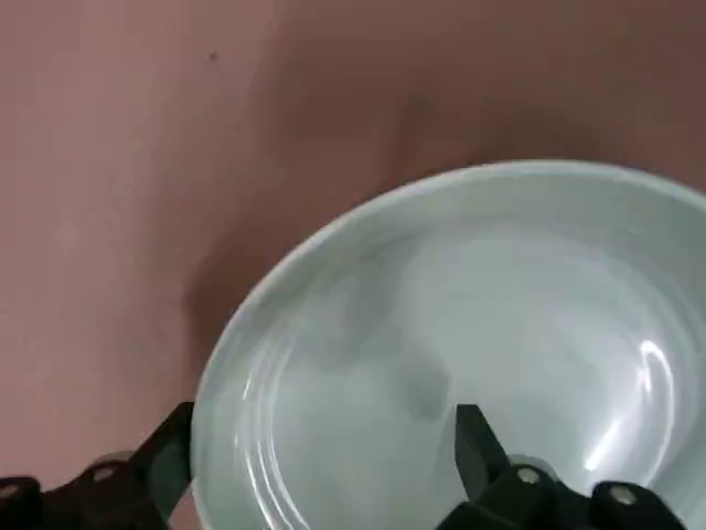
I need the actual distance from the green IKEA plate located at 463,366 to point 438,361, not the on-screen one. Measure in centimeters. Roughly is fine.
1 cm.
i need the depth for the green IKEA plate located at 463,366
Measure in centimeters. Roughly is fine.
15 cm.
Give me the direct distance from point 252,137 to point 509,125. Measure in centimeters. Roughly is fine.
8 cm.
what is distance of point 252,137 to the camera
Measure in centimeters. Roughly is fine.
13 cm.
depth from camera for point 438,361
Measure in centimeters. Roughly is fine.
15 cm.
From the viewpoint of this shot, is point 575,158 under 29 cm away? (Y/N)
Y.
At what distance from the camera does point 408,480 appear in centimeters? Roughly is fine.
16 cm.
